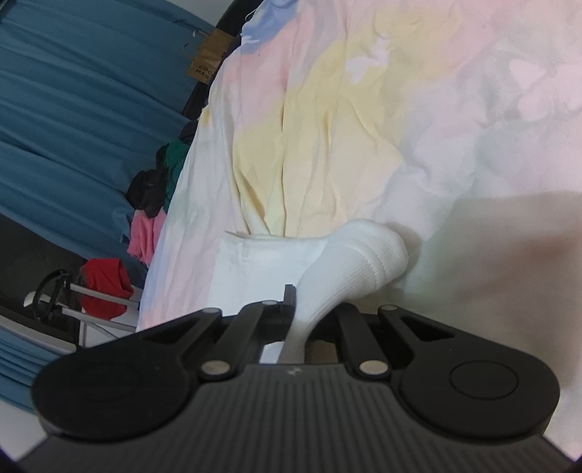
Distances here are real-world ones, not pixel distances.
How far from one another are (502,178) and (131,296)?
1.36 meters

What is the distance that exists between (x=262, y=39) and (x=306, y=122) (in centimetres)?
31.3

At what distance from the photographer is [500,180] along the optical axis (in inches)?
4.50

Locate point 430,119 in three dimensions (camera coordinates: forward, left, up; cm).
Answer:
(15.5, -9.0, 7.5)

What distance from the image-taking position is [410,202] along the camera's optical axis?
15.7cm

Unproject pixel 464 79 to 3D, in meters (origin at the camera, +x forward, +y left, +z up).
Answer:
(0.138, -0.115, 0.105)

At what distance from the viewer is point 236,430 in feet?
0.14

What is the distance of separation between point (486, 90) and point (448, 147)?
52 millimetres

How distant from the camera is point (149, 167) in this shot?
1245 mm

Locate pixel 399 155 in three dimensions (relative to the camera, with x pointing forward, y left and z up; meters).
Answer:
(0.169, -0.069, 0.051)

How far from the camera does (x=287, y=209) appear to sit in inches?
9.52

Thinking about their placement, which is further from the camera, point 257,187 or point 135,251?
point 135,251

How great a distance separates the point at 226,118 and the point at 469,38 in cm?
35.9

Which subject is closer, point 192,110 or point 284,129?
point 284,129

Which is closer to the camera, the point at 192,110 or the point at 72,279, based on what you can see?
the point at 72,279

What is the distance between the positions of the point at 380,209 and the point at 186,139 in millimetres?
1009

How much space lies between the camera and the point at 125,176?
119.2cm

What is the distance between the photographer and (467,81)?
0.14 meters

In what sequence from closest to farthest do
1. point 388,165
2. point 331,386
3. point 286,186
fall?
point 331,386
point 388,165
point 286,186

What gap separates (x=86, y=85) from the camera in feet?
3.10

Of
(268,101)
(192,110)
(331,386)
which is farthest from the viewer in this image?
(192,110)

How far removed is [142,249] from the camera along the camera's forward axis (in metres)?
1.05

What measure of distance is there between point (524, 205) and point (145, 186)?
1286 mm
